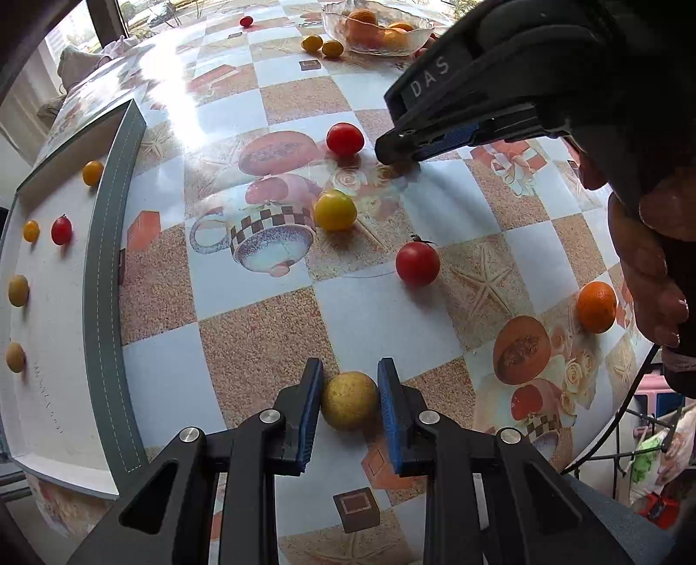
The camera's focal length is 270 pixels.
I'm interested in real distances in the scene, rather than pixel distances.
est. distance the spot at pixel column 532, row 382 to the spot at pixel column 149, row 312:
23.9 cm
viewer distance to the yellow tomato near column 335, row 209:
13.2 cm
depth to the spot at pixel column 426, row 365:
13.5 cm
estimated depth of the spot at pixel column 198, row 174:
14.8 cm
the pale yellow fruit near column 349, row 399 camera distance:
10.2 cm
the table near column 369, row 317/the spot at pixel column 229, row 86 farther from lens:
the spot at pixel column 229, row 86
